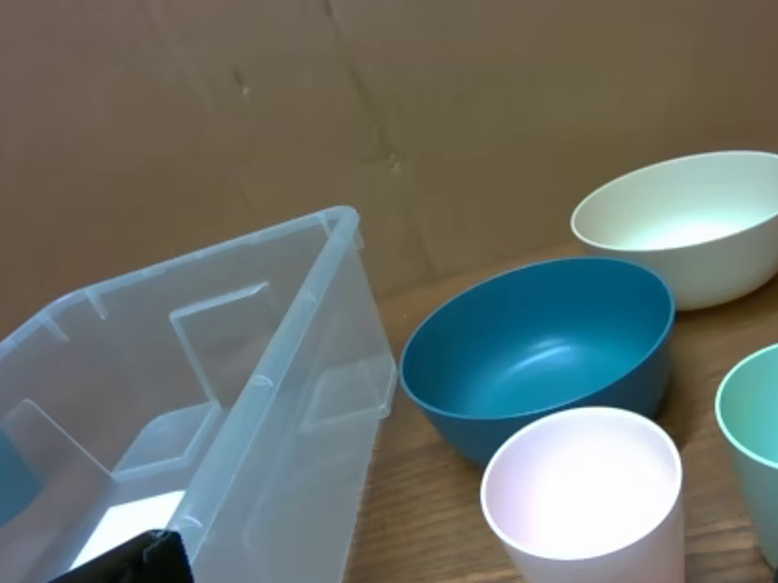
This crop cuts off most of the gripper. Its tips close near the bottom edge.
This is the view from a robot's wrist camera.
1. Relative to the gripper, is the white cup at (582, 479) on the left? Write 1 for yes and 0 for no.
0
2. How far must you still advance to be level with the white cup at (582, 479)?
About 14.2 cm
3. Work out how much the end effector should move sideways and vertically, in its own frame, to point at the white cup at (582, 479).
Right by 4.5 cm; down by 9.1 cm
